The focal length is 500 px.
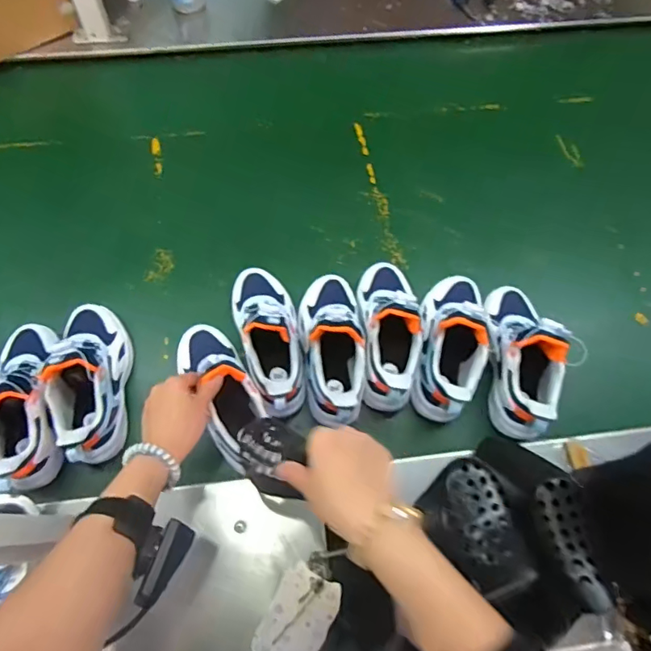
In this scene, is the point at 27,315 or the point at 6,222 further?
the point at 27,315

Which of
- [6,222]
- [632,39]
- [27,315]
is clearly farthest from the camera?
[27,315]

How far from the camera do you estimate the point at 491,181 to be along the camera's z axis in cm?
109.5

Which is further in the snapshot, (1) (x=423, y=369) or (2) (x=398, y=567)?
(1) (x=423, y=369)

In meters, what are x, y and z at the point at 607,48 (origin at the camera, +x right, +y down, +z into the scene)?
(0.531, -0.525, 0.967)

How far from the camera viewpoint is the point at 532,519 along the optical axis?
1.648 feet

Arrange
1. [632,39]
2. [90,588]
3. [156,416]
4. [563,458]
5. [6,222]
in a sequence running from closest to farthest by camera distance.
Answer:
[90,588] < [156,416] < [563,458] < [632,39] < [6,222]

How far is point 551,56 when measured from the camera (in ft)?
3.29

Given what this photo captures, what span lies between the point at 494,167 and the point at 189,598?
981 mm

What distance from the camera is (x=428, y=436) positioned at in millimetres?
756

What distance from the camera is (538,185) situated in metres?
1.06

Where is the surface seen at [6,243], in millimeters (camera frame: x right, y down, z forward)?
(-833, -215, 1242)

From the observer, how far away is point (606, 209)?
991 mm

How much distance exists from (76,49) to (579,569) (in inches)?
43.46

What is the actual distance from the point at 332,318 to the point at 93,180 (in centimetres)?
94.4

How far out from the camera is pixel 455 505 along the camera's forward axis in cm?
49.8

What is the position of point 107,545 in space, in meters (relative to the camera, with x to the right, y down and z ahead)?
(-0.175, 0.177, 0.395)

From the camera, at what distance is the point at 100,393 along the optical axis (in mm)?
616

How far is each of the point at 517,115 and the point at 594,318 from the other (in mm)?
466

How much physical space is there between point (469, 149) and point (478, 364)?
0.62 meters

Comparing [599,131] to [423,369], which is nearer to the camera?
[423,369]

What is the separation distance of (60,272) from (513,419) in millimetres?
1205

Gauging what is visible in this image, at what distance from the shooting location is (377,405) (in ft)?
2.30
